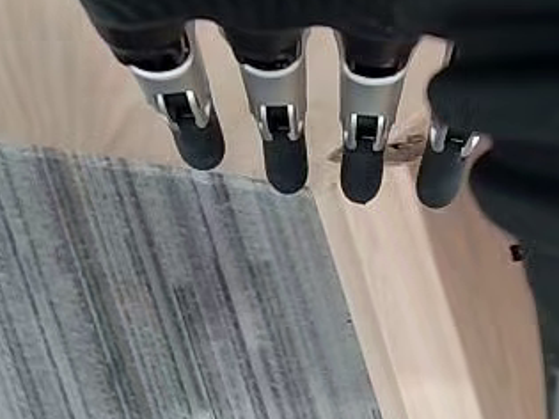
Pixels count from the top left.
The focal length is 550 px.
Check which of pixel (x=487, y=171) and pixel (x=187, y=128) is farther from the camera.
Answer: Pixel (x=187, y=128)
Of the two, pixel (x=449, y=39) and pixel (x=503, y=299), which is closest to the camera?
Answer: Pixel (x=449, y=39)
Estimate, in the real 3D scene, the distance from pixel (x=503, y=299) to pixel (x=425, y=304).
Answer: 11.3 cm
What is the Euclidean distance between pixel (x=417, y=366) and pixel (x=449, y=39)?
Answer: 60.3 cm
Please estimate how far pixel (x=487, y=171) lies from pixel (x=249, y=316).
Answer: 57.1 cm
